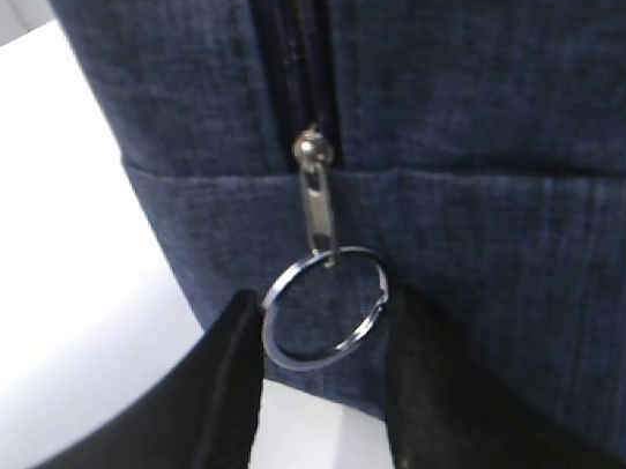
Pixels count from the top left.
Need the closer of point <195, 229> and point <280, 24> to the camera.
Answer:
point <280, 24>
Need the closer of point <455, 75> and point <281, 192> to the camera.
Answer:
point <455, 75>
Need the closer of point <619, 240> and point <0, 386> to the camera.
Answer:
point <619, 240>
